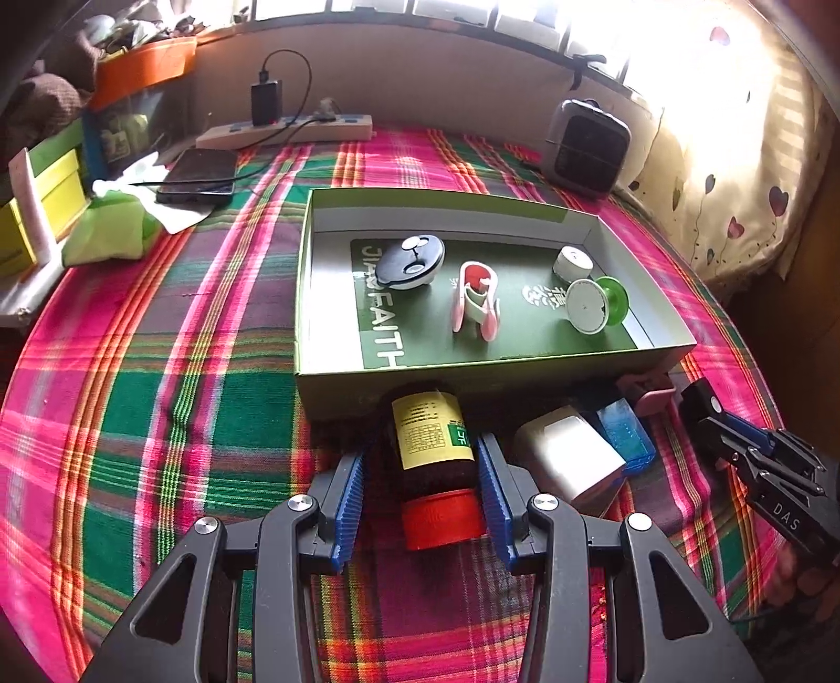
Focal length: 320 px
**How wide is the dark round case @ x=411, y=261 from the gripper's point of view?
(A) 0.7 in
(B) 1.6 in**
(B) 1.6 in

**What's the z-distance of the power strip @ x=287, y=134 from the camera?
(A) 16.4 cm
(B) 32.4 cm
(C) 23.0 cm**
(B) 32.4 cm

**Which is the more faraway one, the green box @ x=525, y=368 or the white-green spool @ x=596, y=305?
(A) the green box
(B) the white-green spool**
(B) the white-green spool

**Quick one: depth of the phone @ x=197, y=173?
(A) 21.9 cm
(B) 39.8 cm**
(A) 21.9 cm

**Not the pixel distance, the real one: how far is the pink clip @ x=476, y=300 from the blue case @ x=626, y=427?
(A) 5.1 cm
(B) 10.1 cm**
(B) 10.1 cm

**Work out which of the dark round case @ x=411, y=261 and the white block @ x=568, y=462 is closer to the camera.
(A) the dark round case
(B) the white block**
(B) the white block

